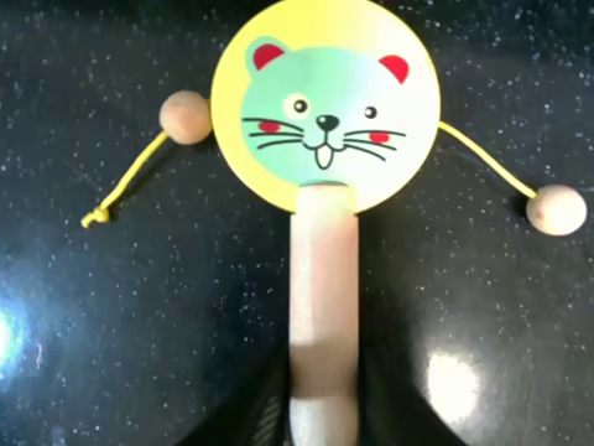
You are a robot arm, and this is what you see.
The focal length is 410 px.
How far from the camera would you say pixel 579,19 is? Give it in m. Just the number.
0.095
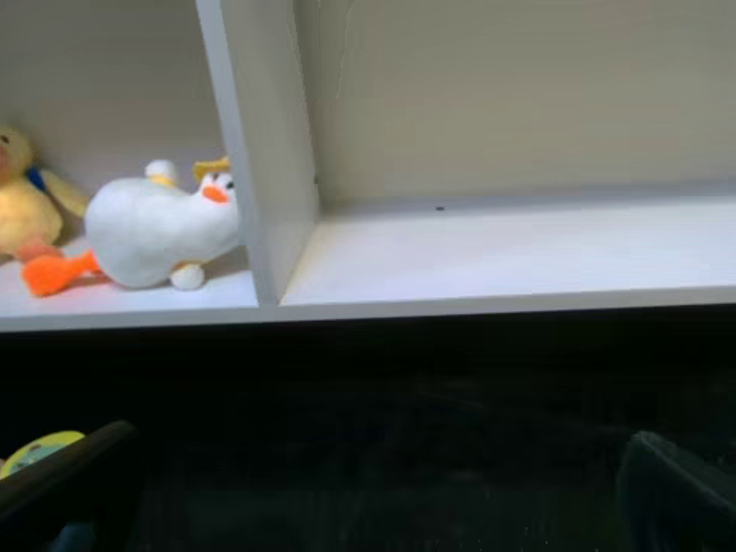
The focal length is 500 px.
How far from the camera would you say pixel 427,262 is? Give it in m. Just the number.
0.354
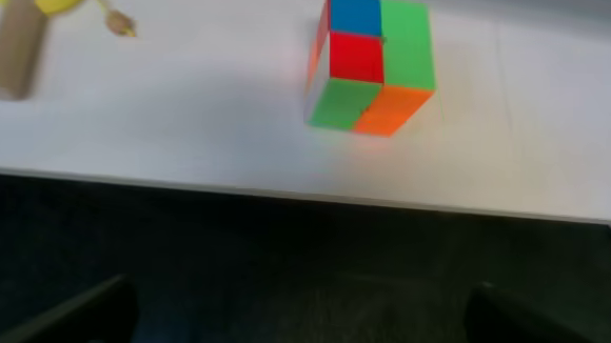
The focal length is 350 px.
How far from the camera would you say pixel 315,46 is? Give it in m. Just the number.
0.189
